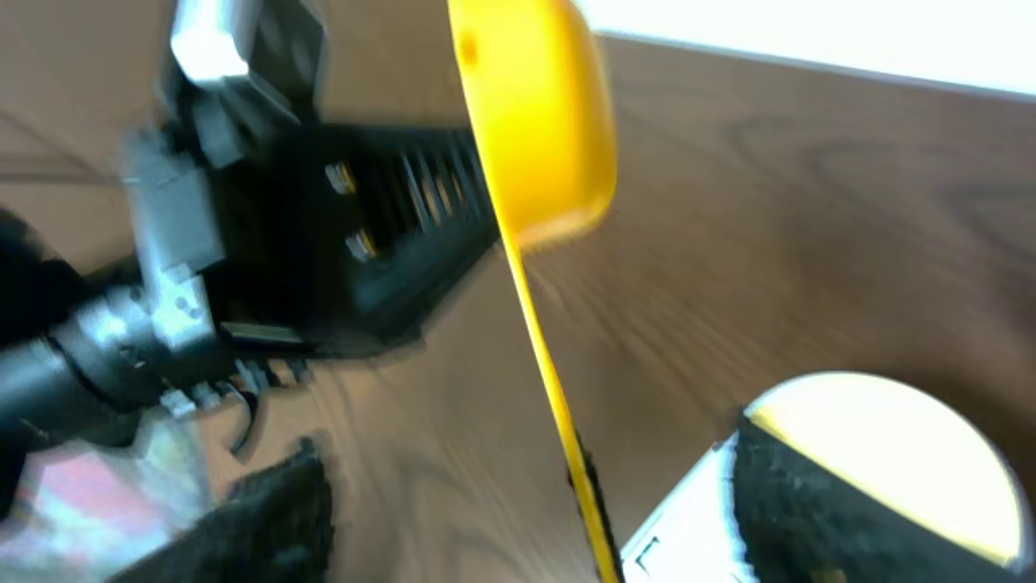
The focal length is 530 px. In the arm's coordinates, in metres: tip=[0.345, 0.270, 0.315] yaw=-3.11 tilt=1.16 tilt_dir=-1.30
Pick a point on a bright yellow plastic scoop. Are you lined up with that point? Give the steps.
Bright yellow plastic scoop: pixel (523, 41)
Spot straight below the gripper: below the image
Error right in the image ≈ 0.021 m
Error up in the image ≈ 0.073 m
Image right, in the arm's axes = (cos(yaw), sin(yaw)) = (cos(-3.11), sin(-3.11)) = (-1.000, -0.032)
Image up, in the arm's axes = (-sin(yaw), cos(yaw)) = (0.032, -1.000)
Move = error right · image right + error up · image up = 0.021 · (-1.000, -0.032) + 0.073 · (0.032, -1.000) = (-0.019, -0.074) m
New position = tip + move = (0.345, 0.270) + (-0.019, -0.074) = (0.326, 0.196) m
Length of the move = √((-0.019)² + (-0.074)²) = 0.076 m
Lined up (within 0.02 m)? 0.076 ≥ 0.02, so no
